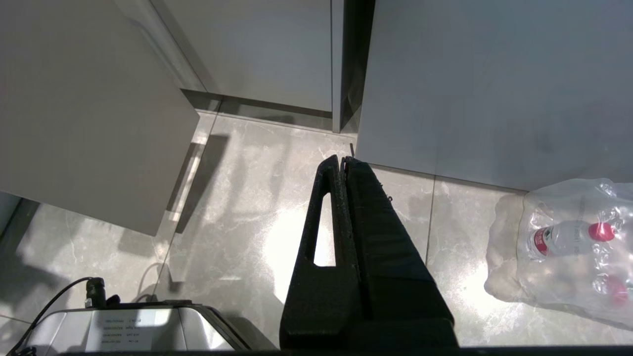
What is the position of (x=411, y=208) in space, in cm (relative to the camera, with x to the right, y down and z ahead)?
(22.4, 6.7, 75.3)

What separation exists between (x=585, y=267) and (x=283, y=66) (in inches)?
25.75

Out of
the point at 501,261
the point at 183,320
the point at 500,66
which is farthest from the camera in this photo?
the point at 501,261

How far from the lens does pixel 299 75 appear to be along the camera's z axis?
2.110 feet

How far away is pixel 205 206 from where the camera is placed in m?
0.785

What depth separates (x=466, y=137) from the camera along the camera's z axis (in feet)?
1.882

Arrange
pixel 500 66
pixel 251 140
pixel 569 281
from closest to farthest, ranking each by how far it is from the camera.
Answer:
pixel 500 66, pixel 569 281, pixel 251 140

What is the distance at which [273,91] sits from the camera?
2.345ft

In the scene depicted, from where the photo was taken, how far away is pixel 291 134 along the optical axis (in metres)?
0.833

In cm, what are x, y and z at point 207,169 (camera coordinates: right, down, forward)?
(-28.2, -2.7, 81.6)

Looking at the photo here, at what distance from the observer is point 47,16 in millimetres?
377

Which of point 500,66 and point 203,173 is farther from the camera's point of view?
point 203,173

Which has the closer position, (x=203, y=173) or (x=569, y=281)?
(x=569, y=281)

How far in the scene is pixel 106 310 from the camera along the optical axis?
1.558 feet

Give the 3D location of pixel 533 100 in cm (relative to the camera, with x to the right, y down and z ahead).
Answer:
(30.8, -11.5, 44.5)

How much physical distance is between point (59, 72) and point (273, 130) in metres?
0.488

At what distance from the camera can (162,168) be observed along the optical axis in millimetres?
647

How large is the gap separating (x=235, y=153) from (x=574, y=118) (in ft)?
2.287

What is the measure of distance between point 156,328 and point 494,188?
75.3 cm

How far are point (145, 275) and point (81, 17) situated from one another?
555 mm

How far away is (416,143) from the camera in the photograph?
24.89 inches

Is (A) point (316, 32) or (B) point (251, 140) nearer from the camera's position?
(A) point (316, 32)

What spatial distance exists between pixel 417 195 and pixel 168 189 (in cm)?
56.8
